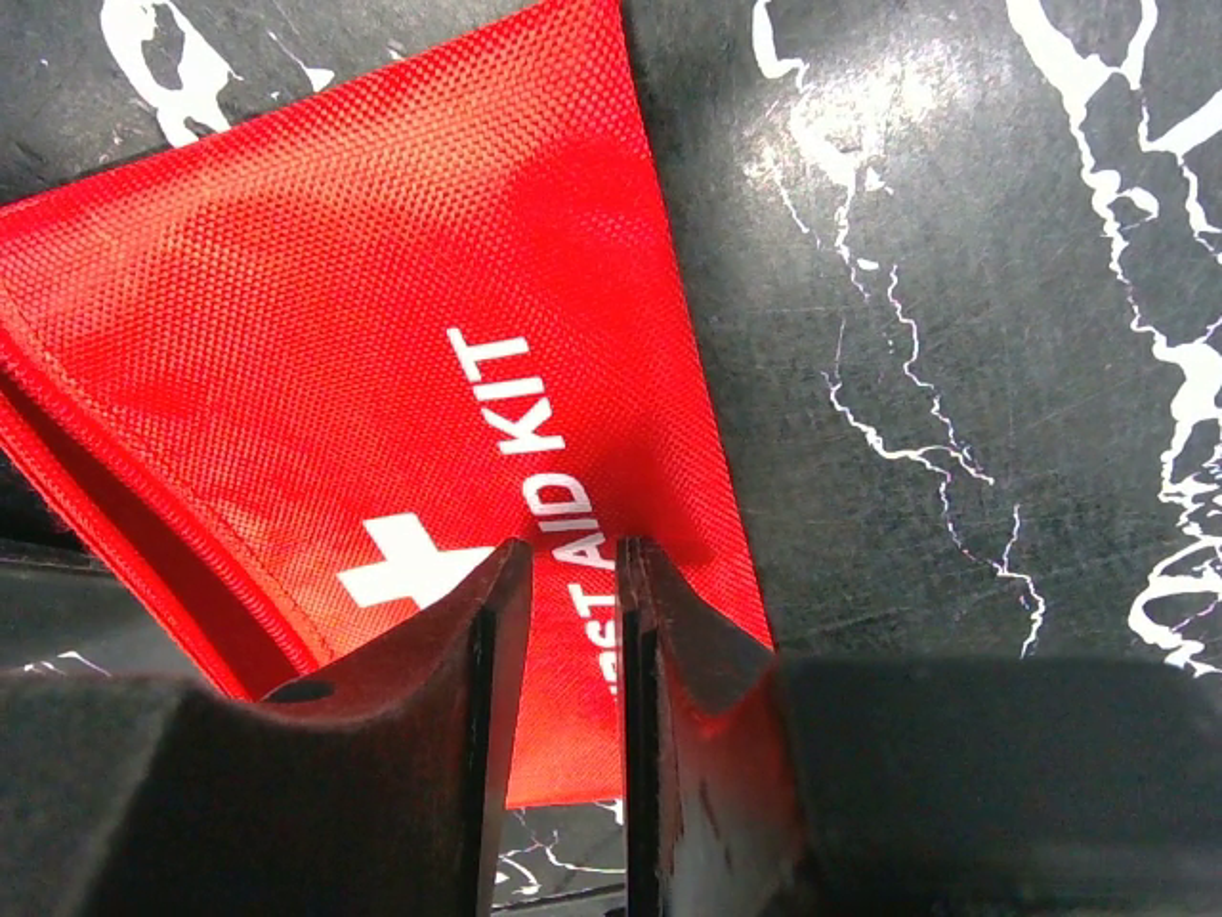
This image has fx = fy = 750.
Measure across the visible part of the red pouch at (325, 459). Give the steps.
Actual size ~ 13.0 cm
Edges: (69, 521), (699, 369)
Size in pixels = sqrt((699 - 69)**2 + (521 - 369)**2) = 648 px
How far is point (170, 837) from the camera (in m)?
0.03
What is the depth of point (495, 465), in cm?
14.4
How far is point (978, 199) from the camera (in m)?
0.12
